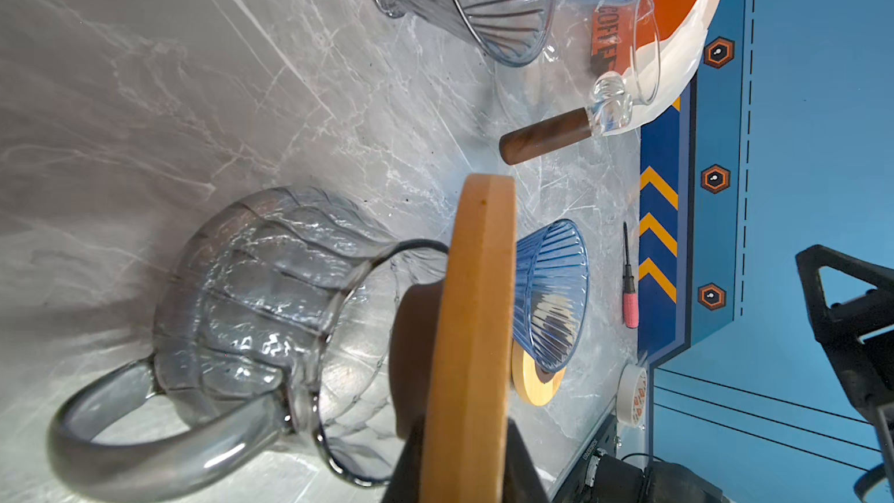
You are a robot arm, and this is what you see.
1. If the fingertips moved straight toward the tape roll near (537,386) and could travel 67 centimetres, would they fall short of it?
No.
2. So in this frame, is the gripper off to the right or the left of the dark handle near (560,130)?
Left.
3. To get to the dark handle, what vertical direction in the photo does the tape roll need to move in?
Up.
